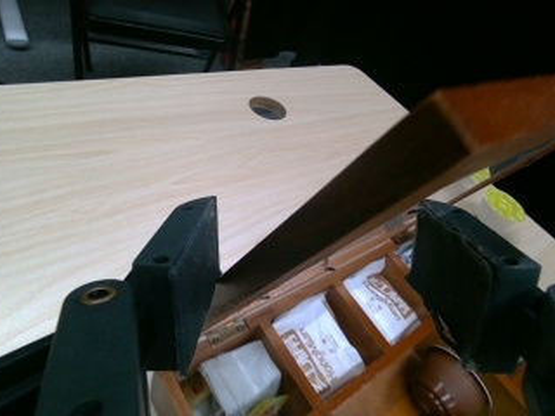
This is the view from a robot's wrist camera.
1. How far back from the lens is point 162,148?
It's roughly 374 mm from the lens.
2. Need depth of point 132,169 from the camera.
I'd estimate 345 mm.
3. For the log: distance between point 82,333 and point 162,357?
It's about 20 mm.
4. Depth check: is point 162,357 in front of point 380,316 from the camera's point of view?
Yes
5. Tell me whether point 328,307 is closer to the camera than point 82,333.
No
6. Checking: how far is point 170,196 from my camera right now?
It's about 337 mm away.
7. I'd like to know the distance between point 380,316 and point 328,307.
~39 mm
